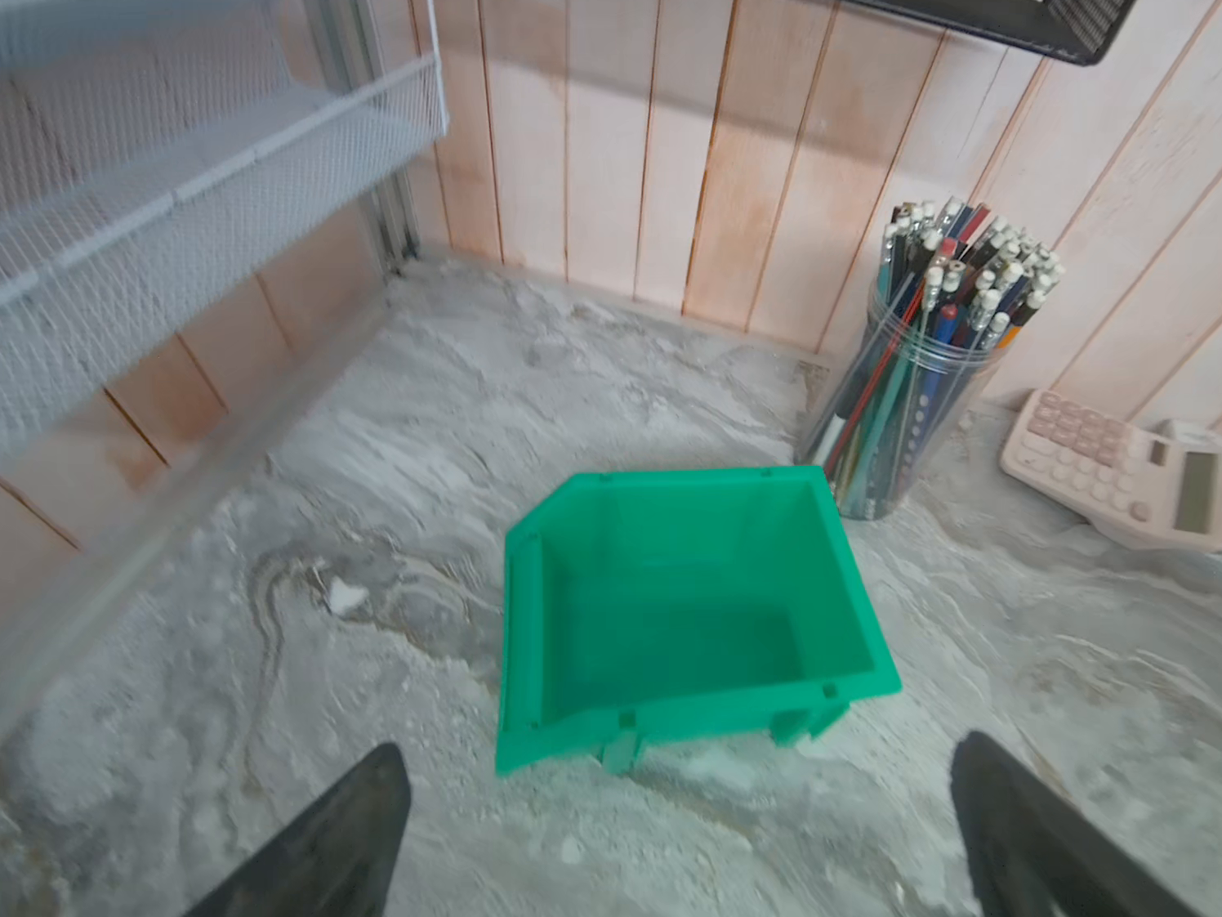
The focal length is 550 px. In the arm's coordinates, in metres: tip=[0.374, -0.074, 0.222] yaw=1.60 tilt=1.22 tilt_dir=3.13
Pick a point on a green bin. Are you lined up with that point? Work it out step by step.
Green bin: at (687, 601)
Where the gripper would land if lowered vertically: (631, 899)
Offset right in the image: about 0.025 m
Offset up in the image: about 0.137 m
Image right, in the arm's axes = (cos(yaw), sin(yaw)) = (cos(1.60), sin(1.60)) = (-0.029, 1.000)
Image up, in the arm's axes = (-sin(yaw), cos(yaw)) = (-1.000, -0.029)
Move = offset right * image right + offset up * image up = 0.025 * (-0.029, 1.000) + 0.137 * (-1.000, -0.029) = (-0.138, 0.021) m
Target = tip + move = (0.374, -0.074) + (-0.138, 0.021) = (0.236, -0.053) m
Length of the move = sqrt((-0.138)^2 + 0.021^2) = 0.140 m
Lined up (within 0.02 m)? 0.140 >= 0.02, so no
